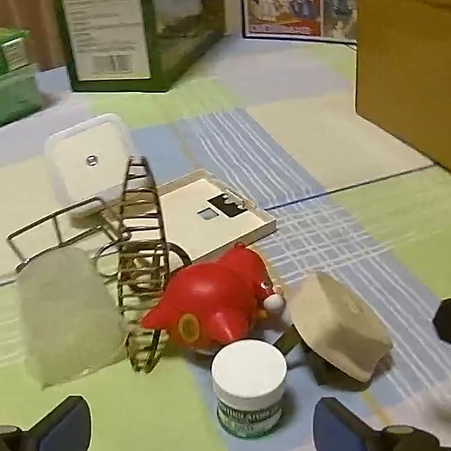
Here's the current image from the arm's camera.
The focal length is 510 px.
Prompt: Hey, quick one: which is bigger in the real world, the red toy or the small white-lidded jar?
Response: red toy

Prompt: Which way in the image, up or down, should the robot move the red toy to put it at the small white-lidded jar?
Response: down

